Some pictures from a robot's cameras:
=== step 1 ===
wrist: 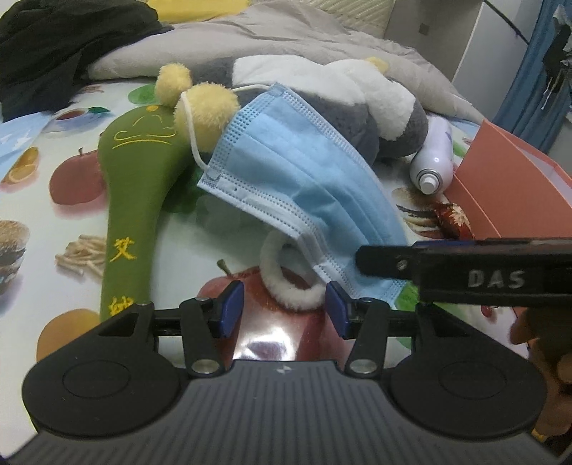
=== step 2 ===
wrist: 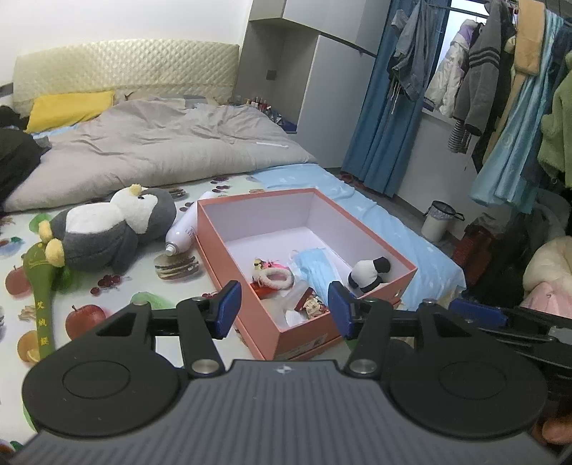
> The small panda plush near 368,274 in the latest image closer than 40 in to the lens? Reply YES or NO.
YES
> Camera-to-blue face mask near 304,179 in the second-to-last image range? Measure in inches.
6
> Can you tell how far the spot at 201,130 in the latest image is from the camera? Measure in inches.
41
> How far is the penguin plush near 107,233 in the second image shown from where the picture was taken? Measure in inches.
17
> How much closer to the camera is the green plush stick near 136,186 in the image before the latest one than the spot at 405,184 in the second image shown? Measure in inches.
87
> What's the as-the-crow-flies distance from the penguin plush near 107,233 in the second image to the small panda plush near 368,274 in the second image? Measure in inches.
20
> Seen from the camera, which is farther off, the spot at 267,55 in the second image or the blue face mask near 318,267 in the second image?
spot at 267,55 in the second image
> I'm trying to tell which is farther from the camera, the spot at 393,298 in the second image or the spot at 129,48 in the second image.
spot at 129,48 in the second image
